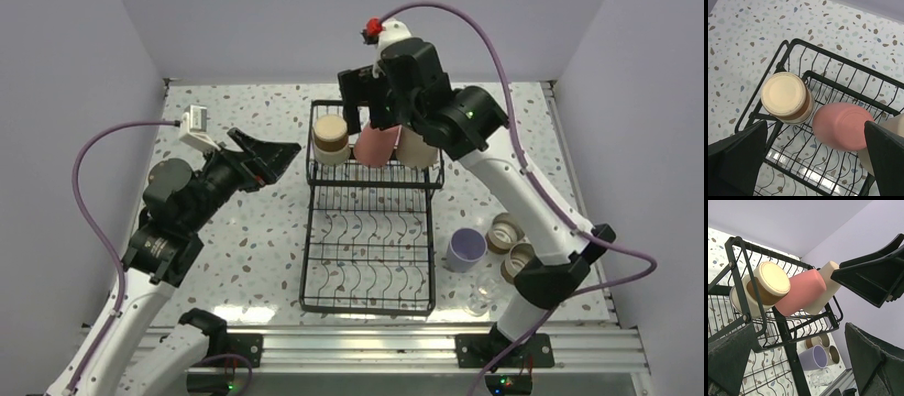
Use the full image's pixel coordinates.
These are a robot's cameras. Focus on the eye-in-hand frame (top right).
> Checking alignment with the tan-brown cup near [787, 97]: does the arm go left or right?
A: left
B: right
A
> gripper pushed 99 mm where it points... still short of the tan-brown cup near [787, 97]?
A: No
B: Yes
A
